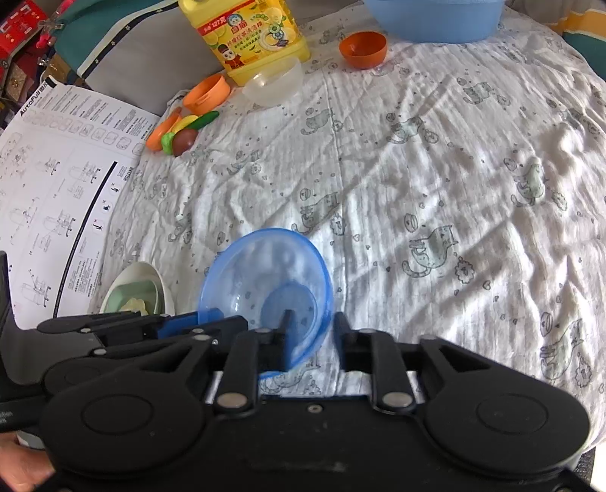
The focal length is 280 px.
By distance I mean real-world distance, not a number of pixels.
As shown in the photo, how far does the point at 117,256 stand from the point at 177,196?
16.0 cm

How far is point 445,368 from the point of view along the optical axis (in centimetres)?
6.6

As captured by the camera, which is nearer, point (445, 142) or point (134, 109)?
point (445, 142)

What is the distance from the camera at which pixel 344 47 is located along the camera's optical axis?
0.31 m

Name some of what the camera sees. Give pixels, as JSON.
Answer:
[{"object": "printed sheet", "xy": [57, 170]}, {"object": "clear blue bowl", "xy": [269, 291]}]

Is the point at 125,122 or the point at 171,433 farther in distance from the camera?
the point at 125,122

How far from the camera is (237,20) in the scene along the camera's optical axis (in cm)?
31.5

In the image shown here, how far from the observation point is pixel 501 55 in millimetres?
241

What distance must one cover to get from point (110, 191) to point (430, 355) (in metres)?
0.66

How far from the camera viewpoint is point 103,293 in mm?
369

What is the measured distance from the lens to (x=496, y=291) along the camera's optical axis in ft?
0.52

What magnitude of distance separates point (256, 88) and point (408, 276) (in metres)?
0.33

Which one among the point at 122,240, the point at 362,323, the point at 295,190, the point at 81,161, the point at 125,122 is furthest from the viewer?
the point at 125,122

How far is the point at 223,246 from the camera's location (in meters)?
0.28

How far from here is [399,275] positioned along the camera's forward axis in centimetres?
19.5

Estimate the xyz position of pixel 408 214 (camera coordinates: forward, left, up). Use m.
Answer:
(0.210, -0.073, 0.027)

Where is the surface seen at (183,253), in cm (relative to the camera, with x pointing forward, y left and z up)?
(30.1, 15.1, -0.4)

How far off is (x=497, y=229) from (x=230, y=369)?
0.642 ft
